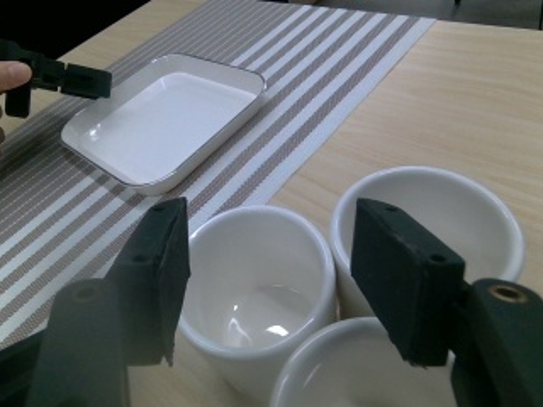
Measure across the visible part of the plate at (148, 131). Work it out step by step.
Physical size ~ 14.7 cm
Edges: (104, 170), (222, 62)
Size in pixels = sqrt((222 - 104)**2 + (170 - 62)**2) = 160 px
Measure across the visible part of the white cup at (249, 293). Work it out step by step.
Physical size ~ 6.1 cm
Edges: (201, 353), (308, 222)
Size in pixels = sqrt((308 - 201)**2 + (353 - 222)**2) = 169 px
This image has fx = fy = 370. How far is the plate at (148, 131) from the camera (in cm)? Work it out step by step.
Depth = focal length * physical size / size in pixels = 370 * 14.7 / 160 = 34.0 cm
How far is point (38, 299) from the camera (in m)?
0.238
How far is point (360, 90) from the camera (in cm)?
30.0
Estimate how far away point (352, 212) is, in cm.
14.7
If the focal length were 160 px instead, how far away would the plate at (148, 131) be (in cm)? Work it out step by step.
Depth = focal length * physical size / size in pixels = 160 * 14.7 / 160 = 14.7 cm
